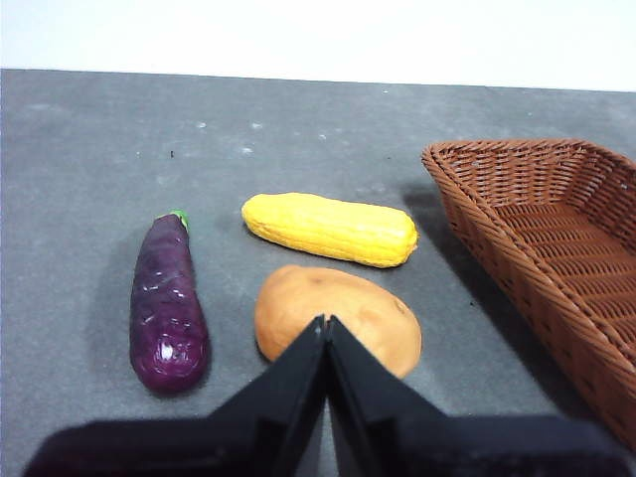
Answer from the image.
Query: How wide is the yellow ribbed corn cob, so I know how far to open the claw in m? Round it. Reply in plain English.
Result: Measured across, the yellow ribbed corn cob comes to 0.04 meters.
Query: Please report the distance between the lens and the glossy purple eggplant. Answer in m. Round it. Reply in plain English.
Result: The scene depth at the glossy purple eggplant is 0.24 meters.
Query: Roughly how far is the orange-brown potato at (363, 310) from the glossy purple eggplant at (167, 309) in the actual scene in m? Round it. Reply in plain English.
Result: The real-world distance between the orange-brown potato and the glossy purple eggplant is approximately 0.10 meters.
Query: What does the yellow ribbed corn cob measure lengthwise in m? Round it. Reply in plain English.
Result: The estimate for the length of the yellow ribbed corn cob is 0.14 meters.
